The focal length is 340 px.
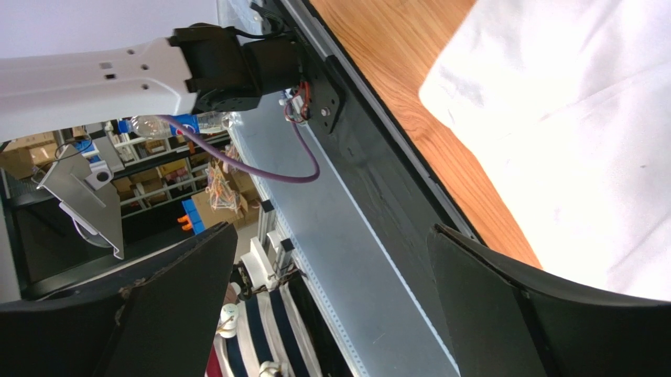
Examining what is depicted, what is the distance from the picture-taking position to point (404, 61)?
0.906 ft

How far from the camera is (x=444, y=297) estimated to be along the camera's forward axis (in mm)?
126

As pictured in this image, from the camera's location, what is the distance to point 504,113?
216 mm

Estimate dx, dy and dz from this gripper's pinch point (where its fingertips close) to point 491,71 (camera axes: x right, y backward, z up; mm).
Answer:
(102, -63, 90)

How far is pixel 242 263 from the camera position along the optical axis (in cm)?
104.3

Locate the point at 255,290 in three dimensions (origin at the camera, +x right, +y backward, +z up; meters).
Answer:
(-0.239, -1.067, -0.326)

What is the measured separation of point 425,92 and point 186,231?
423.5 cm

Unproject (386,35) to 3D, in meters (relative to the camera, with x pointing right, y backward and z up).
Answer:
(0.046, -0.284, 0.128)

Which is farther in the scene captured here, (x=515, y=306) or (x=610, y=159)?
(x=610, y=159)

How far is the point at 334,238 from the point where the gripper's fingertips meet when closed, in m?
0.403

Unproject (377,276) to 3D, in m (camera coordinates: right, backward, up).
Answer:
(0.063, -0.459, -0.121)

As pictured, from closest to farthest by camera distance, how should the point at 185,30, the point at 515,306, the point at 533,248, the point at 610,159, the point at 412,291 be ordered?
the point at 515,306
the point at 610,159
the point at 533,248
the point at 185,30
the point at 412,291

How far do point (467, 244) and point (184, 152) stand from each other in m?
4.576

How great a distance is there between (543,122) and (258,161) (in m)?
0.676

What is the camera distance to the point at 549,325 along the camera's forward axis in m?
0.065

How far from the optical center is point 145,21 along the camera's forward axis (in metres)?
0.602

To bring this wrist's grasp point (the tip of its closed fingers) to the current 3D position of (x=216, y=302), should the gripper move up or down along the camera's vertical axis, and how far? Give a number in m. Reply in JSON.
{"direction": "down", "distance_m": 0.026}

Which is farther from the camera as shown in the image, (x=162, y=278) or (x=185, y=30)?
(x=185, y=30)

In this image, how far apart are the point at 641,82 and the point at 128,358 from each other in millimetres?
219

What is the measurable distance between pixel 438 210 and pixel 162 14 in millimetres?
602

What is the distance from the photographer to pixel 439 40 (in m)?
0.240

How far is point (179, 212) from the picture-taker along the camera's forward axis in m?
4.216

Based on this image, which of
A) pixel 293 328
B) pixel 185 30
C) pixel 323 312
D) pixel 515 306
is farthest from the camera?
pixel 293 328

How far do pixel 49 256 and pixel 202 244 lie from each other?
4736 mm

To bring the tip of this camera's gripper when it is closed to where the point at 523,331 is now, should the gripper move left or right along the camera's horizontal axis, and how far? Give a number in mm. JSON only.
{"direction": "right", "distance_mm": 43}

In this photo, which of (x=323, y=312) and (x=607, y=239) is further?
(x=323, y=312)

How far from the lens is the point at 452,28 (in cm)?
22.7
